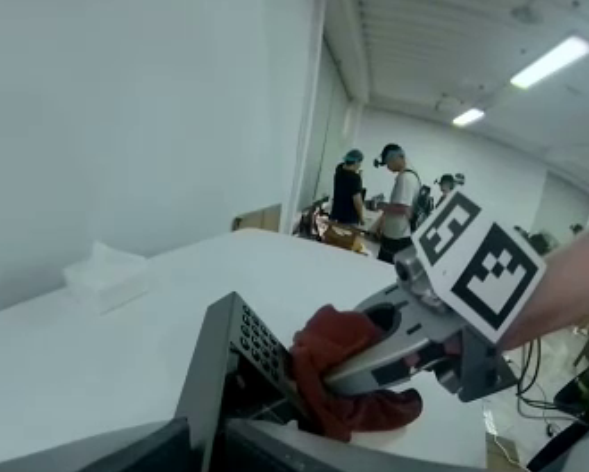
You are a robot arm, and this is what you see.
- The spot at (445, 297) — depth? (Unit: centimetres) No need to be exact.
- Roughly 17 centimetres from the viewpoint.
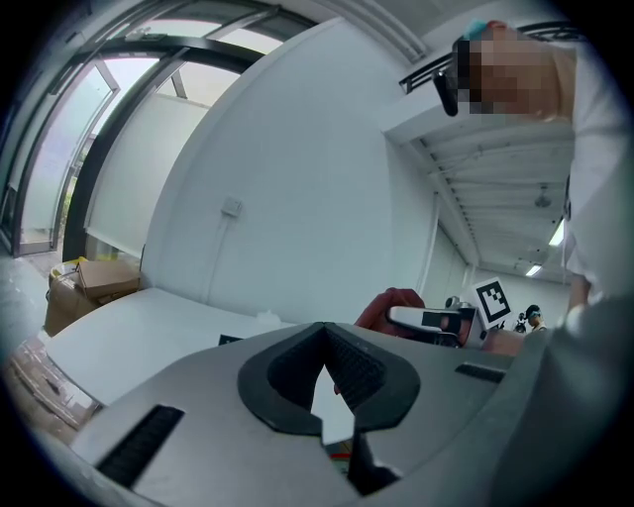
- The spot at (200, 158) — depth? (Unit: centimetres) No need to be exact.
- Roughly 56 centimetres from the viewpoint.
